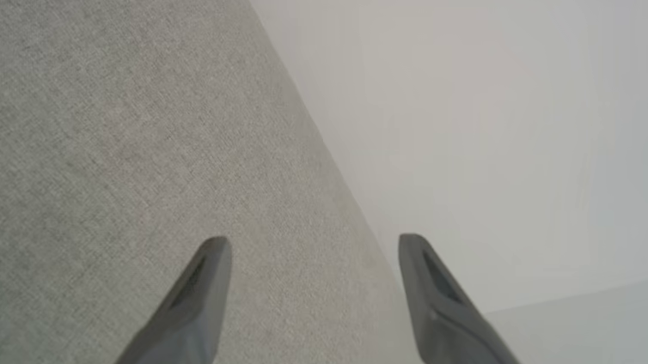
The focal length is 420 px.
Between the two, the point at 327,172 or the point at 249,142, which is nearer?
the point at 249,142

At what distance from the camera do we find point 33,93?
6.45 inches

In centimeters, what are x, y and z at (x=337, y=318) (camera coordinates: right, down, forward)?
(1.0, 10.3, 32.0)

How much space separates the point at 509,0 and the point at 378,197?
1.109ft

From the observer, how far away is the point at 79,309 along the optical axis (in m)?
0.158

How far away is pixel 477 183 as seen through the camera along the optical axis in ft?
2.111

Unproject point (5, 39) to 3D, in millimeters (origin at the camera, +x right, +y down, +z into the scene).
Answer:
(-125, -56, 160)

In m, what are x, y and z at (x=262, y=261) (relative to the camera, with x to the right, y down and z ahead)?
(-0.038, 0.049, 0.257)

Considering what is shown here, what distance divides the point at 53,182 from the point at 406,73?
0.489 metres

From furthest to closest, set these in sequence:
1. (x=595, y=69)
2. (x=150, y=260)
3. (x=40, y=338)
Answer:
(x=595, y=69) > (x=150, y=260) > (x=40, y=338)

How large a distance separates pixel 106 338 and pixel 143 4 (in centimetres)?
18.1

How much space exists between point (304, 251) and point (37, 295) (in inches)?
7.17

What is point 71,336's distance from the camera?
0.504 feet

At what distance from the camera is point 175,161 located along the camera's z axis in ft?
0.722

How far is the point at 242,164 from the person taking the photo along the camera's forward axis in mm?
271

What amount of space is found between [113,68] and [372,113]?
17.69 inches

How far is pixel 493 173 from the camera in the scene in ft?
2.071

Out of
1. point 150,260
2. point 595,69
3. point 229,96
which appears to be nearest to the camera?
point 150,260

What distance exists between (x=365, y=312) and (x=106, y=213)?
0.830 feet

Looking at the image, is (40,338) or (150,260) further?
(150,260)

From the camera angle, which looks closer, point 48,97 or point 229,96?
point 48,97

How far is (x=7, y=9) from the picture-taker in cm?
16.4

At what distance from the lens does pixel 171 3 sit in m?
0.263
